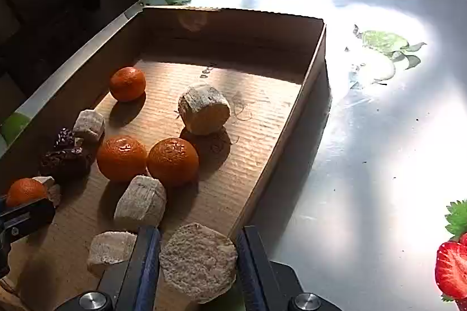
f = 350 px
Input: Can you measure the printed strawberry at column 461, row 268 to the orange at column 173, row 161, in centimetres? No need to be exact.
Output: about 19 centimetres
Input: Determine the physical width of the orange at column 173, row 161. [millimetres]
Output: about 34 millimetres
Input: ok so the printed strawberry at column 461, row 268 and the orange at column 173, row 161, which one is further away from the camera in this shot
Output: the orange
